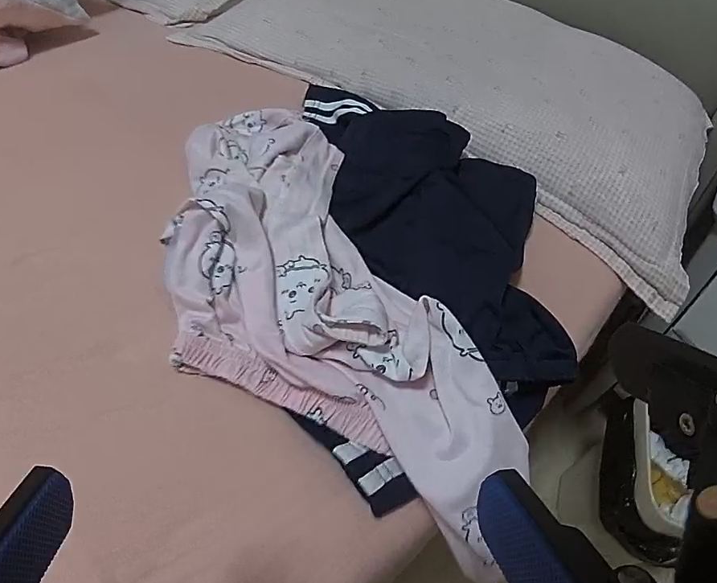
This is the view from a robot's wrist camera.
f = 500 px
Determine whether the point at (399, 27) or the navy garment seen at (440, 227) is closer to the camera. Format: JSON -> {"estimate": "navy garment seen at (440, 227)"}
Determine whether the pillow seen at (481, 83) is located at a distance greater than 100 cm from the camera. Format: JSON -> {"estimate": false}
